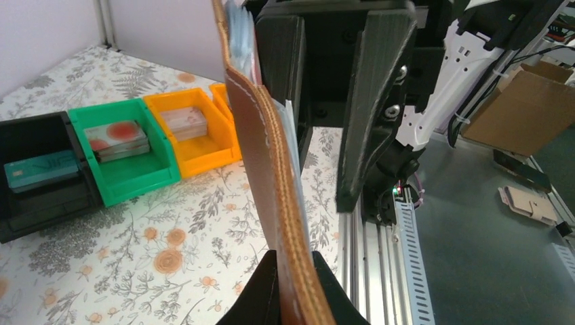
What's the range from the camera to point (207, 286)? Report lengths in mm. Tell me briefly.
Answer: Maybe 426 mm.
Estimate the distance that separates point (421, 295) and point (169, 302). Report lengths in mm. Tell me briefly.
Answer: Just about 402 mm.
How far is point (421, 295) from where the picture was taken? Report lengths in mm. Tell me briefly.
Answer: Looks like 494 mm.
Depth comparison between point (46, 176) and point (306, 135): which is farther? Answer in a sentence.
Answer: Point (46, 176) is farther.
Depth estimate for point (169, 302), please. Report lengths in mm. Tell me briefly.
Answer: Roughly 398 mm.
